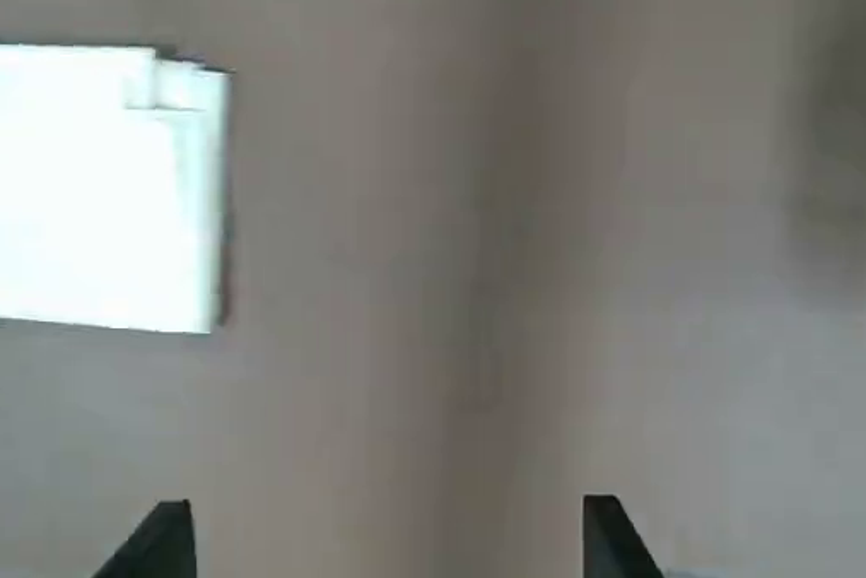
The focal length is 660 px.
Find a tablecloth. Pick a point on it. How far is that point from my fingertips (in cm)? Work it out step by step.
Where the fingertips would meet: at (394, 501), depth ~ 15.6 cm
Tablecloth: at (43, 182), depth ~ 62.9 cm
Ahead = object depth - fingertip depth = 62.9 - 15.6 = 47.3 cm
Right of the fingertips ~ -36.2 cm
Down from the fingertips ~ -13.8 cm
Total distance = sqrt(ahead**2 + right**2 + down**2) = sqrt(47.3**2 + (-36.2)**2 + (-13.8)**2) = 61.1 cm
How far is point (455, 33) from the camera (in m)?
0.595
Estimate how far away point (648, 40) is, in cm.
58.5
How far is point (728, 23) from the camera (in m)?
0.580
